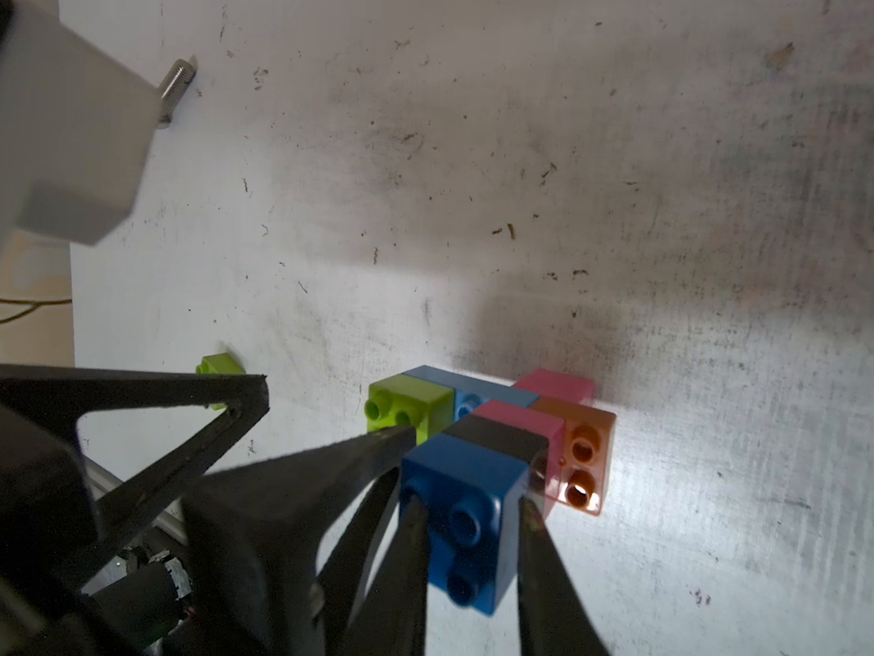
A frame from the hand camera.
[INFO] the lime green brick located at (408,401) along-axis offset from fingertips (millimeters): 66
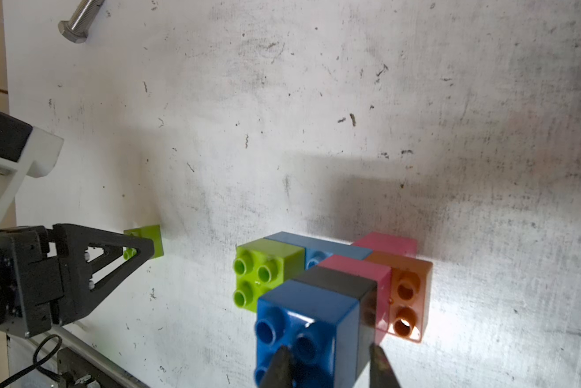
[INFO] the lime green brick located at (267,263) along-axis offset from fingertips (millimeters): 69
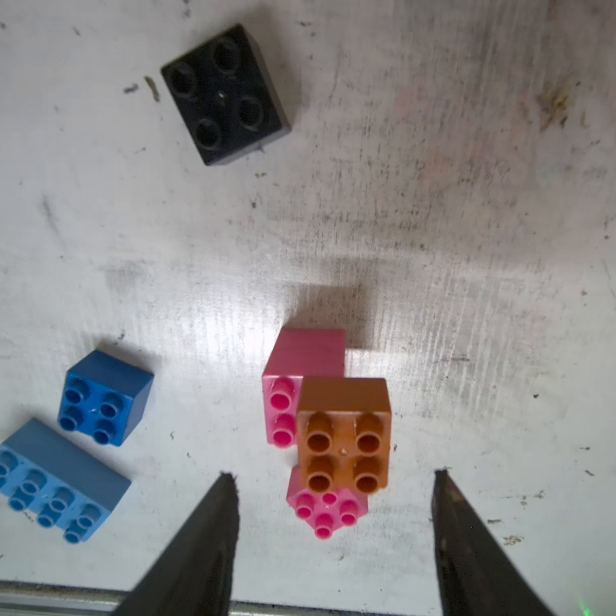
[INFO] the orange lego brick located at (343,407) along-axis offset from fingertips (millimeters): 25
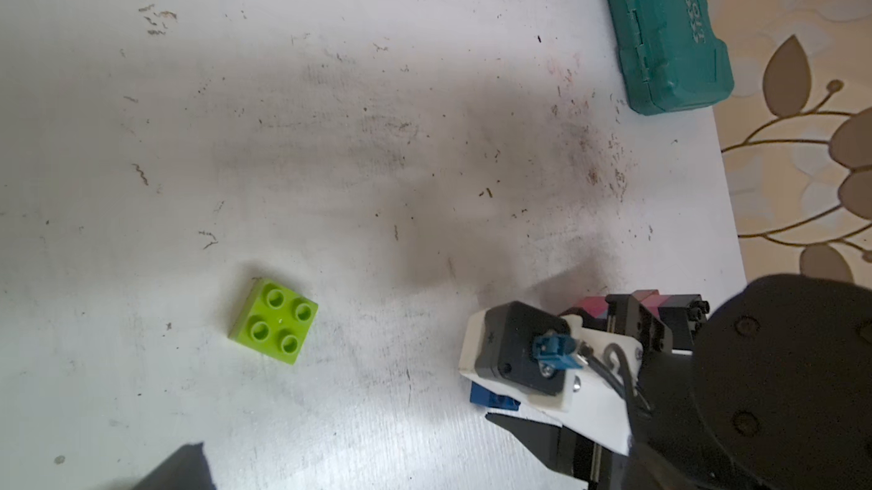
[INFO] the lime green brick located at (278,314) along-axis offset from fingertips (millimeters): 107
